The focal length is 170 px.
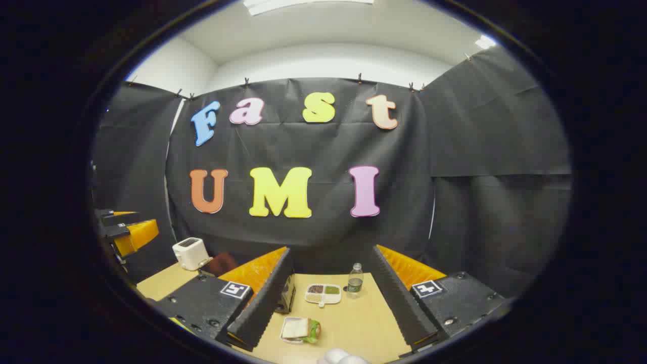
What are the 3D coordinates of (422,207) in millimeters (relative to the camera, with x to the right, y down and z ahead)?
(558, 139, 802)

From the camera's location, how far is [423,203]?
0.80 m

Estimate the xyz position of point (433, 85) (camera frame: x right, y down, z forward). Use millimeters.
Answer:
(687, -720, 660)

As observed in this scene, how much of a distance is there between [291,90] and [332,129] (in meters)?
0.44

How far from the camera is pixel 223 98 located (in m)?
0.85

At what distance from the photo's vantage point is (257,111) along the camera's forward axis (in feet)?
2.83

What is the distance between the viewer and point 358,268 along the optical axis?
1.797 ft

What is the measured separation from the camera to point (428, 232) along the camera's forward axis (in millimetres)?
792

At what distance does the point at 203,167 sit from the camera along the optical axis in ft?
2.80

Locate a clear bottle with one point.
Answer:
(356, 280)

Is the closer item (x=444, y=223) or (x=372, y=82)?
(x=444, y=223)

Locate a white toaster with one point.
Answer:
(189, 253)

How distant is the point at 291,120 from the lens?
0.89m

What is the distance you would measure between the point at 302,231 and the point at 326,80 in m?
1.11

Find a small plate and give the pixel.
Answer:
[286, 331]

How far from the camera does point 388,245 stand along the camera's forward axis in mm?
824

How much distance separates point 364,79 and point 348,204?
983mm

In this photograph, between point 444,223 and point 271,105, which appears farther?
point 271,105

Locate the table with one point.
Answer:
(354,323)

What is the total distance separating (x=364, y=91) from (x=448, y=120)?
57.9 cm
